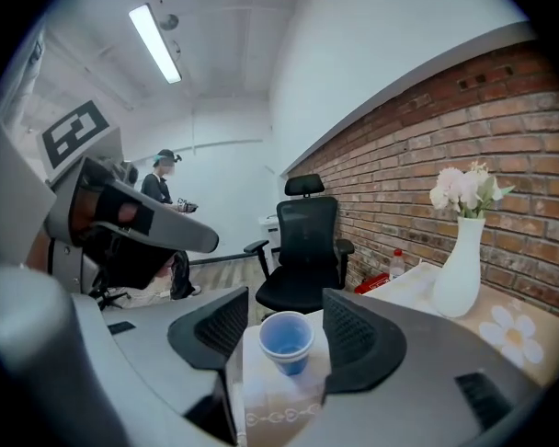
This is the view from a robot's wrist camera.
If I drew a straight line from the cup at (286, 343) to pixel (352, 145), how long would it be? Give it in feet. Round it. 3
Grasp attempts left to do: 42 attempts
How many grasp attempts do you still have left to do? I have 42 grasp attempts left to do.
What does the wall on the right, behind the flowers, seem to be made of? Reddish-brown bricks
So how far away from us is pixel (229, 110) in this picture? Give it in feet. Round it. 7
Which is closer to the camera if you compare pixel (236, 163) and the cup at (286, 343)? cup at (286, 343)
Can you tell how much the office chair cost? No, I can't tell the chair's price from this photo.
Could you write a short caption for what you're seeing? A gripper reaches toward a blue cup on a table in a room with a brick wall and a black office chair.
